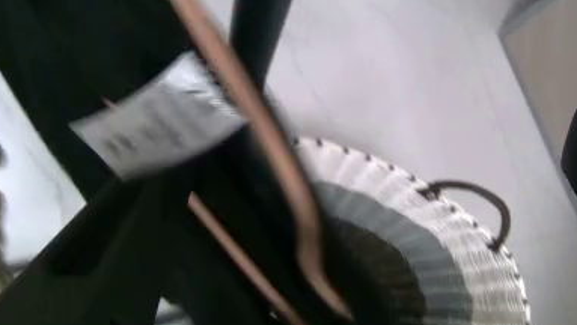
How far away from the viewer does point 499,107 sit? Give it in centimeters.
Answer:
~132.9 centimeters.
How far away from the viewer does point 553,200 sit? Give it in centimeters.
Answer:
~127.6 centimeters.
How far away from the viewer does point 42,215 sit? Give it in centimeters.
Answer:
~103.2 centimeters.
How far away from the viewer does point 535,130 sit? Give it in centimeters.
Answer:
~133.4 centimeters.
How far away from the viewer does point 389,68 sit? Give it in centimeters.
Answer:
~129.0 centimeters.
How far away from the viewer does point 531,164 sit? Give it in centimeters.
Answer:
~129.5 centimeters.
